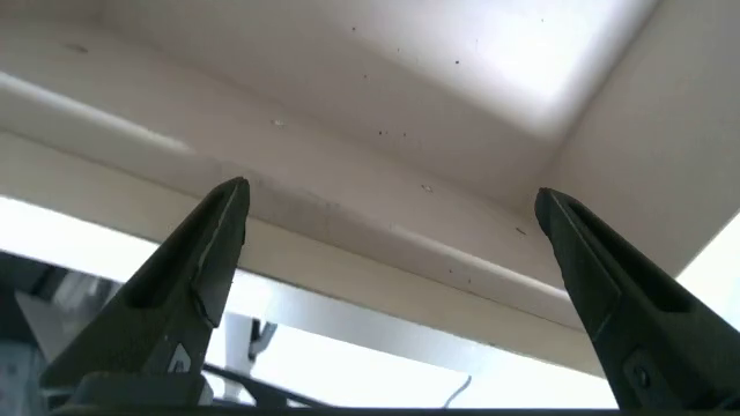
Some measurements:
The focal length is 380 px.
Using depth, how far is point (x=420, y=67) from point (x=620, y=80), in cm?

approximately 13.3 centimeters

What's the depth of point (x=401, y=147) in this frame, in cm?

approximately 29.1 centimeters

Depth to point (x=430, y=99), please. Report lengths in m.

approximately 0.278 meters

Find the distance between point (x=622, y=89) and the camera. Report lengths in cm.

approximately 24.7 centimeters

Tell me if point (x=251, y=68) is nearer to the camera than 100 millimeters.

no

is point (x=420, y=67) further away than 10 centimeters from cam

yes

